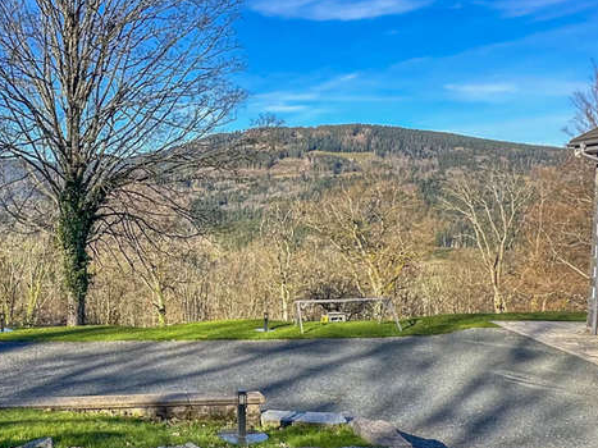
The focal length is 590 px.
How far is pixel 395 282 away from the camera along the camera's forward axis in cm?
2398

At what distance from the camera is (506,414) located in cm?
805

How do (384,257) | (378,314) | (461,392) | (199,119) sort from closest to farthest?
(461,392) → (199,119) → (378,314) → (384,257)

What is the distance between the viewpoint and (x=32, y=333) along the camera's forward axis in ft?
38.4

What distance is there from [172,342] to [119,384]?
11.3 ft

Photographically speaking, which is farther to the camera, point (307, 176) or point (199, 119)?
point (307, 176)

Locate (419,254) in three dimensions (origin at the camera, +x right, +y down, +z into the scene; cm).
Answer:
(417, 120, 2436)

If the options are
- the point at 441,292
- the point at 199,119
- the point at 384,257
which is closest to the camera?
the point at 199,119

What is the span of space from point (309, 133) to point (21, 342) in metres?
45.2

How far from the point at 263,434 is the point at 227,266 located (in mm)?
25347

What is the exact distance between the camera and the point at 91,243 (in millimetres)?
14218

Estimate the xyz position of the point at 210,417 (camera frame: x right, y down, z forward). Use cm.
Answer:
(-102, 214, 642)

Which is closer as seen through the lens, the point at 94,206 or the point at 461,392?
the point at 461,392

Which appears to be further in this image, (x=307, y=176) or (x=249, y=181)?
(x=307, y=176)

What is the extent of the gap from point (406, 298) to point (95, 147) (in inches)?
663

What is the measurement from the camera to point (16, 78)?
40.7 feet

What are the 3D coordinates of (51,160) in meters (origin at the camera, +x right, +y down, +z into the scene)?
(-5.81, -1.51, 13.03)

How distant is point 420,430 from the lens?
7.08m

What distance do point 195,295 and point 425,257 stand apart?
1103 centimetres

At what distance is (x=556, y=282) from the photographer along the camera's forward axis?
85.6ft

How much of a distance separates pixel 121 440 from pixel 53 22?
11.0 meters

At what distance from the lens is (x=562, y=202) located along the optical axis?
2665 centimetres

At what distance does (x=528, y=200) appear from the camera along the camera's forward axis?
96.3ft
